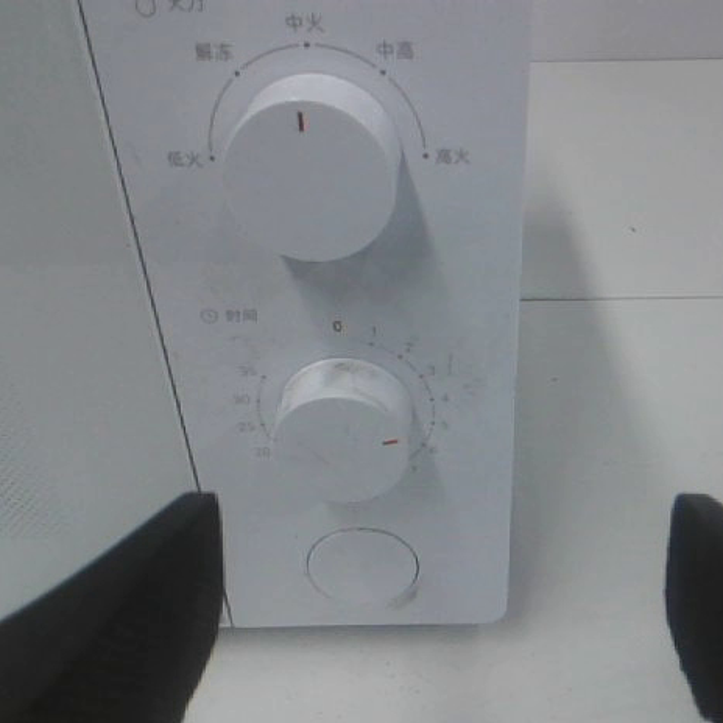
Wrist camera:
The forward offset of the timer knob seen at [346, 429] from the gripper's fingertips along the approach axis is 7.7 centimeters.
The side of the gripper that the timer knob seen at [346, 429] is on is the left.
